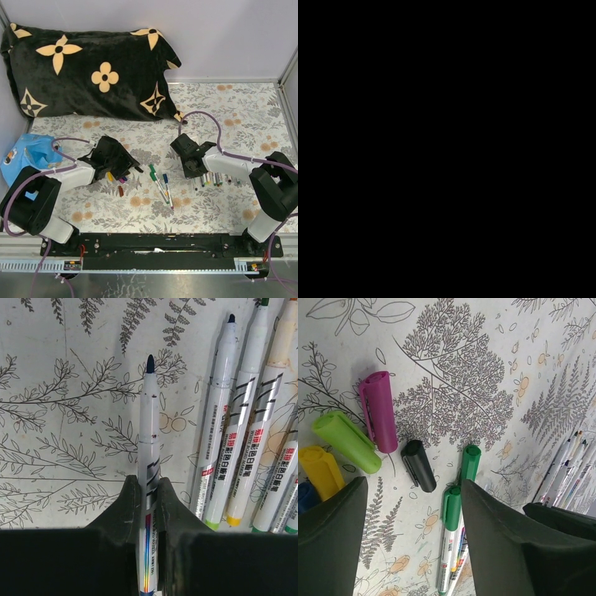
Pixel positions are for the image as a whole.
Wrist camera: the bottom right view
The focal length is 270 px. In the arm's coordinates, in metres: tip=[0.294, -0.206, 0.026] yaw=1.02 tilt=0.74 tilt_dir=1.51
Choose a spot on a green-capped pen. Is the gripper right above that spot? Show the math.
Green-capped pen: at (452, 512)
Where the gripper would land: (395, 467)
Gap right in the image ≈ 0.046 m
Gap up in the image ≈ -0.059 m
Image right, in the arm's axes = (cos(yaw), sin(yaw)) = (cos(1.02), sin(1.02)) = (0.523, 0.852)
Image up, in the arm's axes = (-sin(yaw), cos(yaw)) = (-0.852, 0.523)
Move = gap right × image right + gap up × image up = 0.046 × (0.523, 0.852) + (-0.059) × (-0.852, 0.523) = (0.074, 0.008) m
Target = tip + move = (0.294, -0.206) + (0.074, 0.008) = (0.368, -0.198) m
Distance to move = √(0.074² + 0.008²) = 0.074 m
Lined up (within 0.02 m)? 0.074 ≥ 0.02, so no
